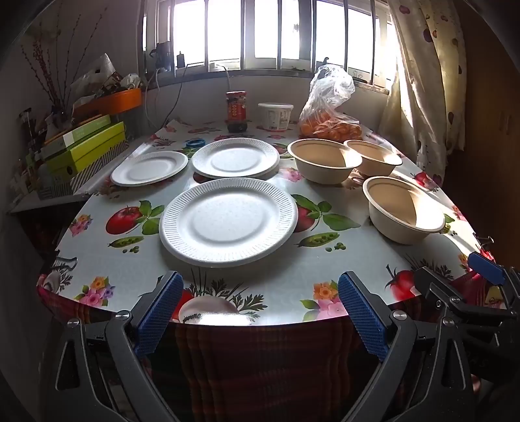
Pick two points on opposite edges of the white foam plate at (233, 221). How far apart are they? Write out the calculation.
True span ≈ 16.7 cm
Edge pixels: (159, 228), (297, 216)
Apparent span = √((297 - 159)² + (228 - 216)²) = 139 px
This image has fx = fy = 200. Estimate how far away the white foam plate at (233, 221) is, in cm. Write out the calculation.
Depth = focal length · true span / apparent span = 200 · 16.7 / 139 = 24.0 cm
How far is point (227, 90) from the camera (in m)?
0.655
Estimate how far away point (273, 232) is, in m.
0.224
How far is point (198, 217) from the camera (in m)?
0.256
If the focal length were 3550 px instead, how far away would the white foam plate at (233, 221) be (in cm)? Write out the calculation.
Depth = focal length · true span / apparent span = 3550 · 16.7 / 139 = 426.5 cm
